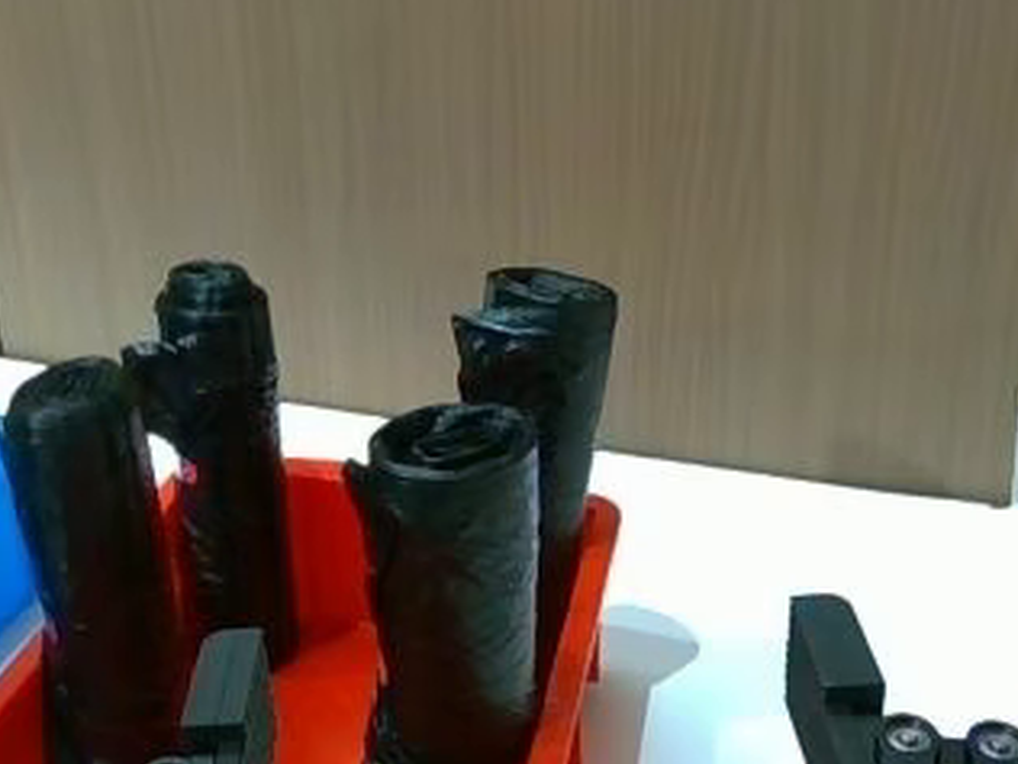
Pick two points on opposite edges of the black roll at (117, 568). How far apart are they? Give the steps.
True span ≈ 3.7 cm
Opposite edges: (38, 580), (165, 561)
Apparent span = √((165 - 38)² + (580 - 561)²) = 128 px
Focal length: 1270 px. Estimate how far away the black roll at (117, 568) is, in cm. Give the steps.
Distance from the camera = focal length · true span / apparent span = 1270 · 3.7 / 128 = 36.7 cm
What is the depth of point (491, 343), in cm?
42.9
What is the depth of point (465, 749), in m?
0.360
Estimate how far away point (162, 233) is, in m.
0.704
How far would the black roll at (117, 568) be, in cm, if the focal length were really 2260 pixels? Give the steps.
Distance from the camera = focal length · true span / apparent span = 2260 · 3.7 / 128 = 65.3 cm
